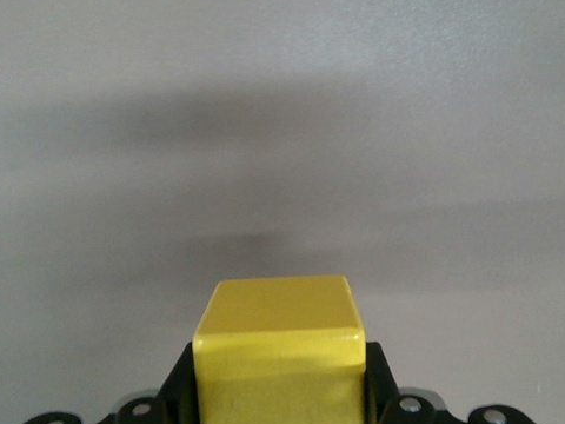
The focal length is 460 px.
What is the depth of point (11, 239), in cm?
25.9
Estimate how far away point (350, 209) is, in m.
0.255
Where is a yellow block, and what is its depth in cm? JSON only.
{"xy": [279, 342], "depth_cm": 12.8}
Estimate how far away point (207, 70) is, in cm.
23.6
